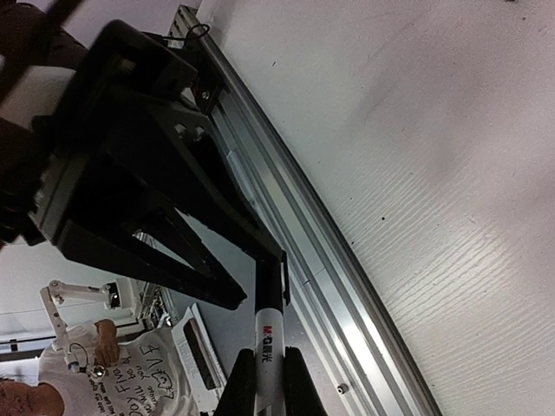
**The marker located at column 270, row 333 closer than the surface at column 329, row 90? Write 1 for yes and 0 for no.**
1

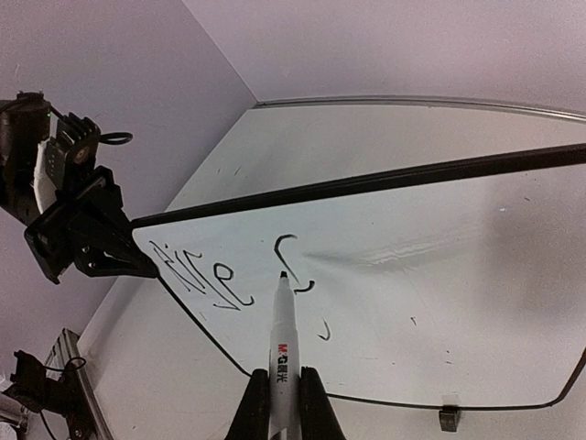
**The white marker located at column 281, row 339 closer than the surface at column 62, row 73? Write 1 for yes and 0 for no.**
1

